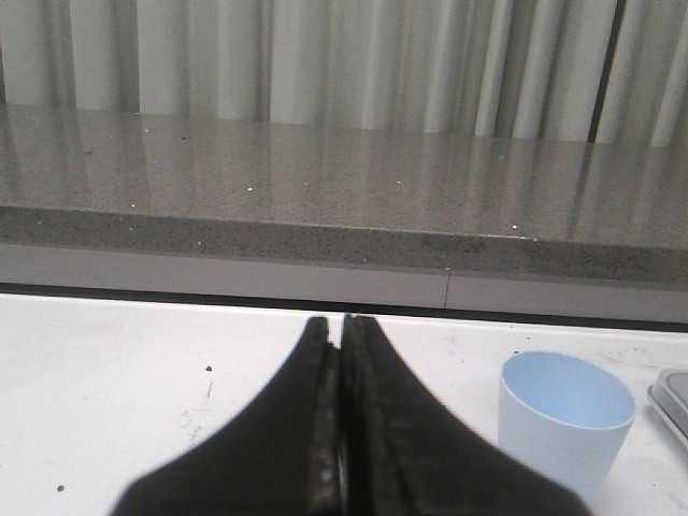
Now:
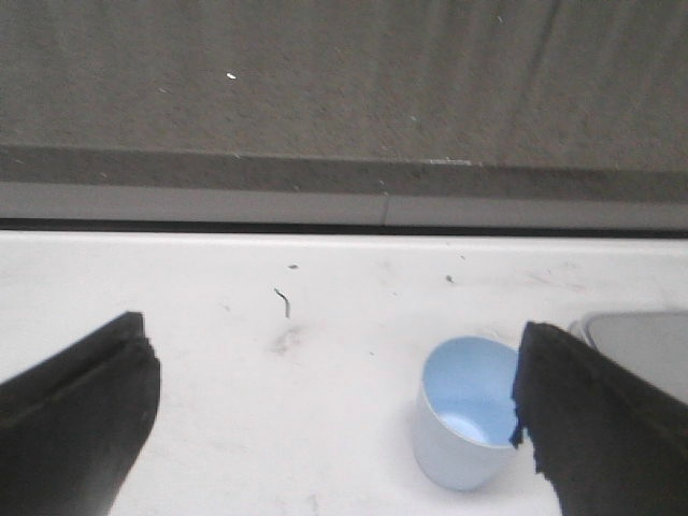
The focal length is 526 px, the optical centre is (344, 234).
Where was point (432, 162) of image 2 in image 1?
[491, 237]
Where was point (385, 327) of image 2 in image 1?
[454, 385]
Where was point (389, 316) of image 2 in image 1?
[458, 377]
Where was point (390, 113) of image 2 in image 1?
[448, 208]
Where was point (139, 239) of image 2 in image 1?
[215, 308]
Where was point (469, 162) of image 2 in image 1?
[524, 238]
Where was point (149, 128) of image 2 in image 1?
[239, 208]
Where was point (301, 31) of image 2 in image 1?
[364, 164]
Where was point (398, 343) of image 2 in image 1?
[469, 398]
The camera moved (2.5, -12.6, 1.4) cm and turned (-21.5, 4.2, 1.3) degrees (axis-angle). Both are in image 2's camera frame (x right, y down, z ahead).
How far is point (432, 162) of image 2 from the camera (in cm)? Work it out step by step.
Same point in image 1: (491, 237)
Lens distortion: small
Corrected for the turn = (491, 237) rotated by (21.5, -4.2, -1.3) degrees = (457, 29)
Disparity in y = 29 - 162 = -133 px
Pixels from centre = 29 - 234 = -205 px
Depth = (focal length · move down - pixels from centre · move ahead) / disparity = (526 · (-12.6) - (-205) · 1.4) / (-133) = (-6627.6 - (-287)) / (-133) = -6340.6 / (-133) = 47.7 cm
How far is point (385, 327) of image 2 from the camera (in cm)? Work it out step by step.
Same point in image 1: (454, 385)
Lens distortion: small
Corrected for the turn = (454, 385) rotated by (21.5, -4.2, -1.3) degrees = (412, 181)
Disparity in y = 181 - 327 = -146 px
Pixels from centre = 181 - 234 = -53 px
Depth = (focal length · move down - pixels from centre · move ahead) / disparity = (526 · (-12.6) - (-53) · 1.4) / (-146) = (-6627.6 - (-74.2)) / (-146) = -6553.4 / (-146) = 44.9 cm
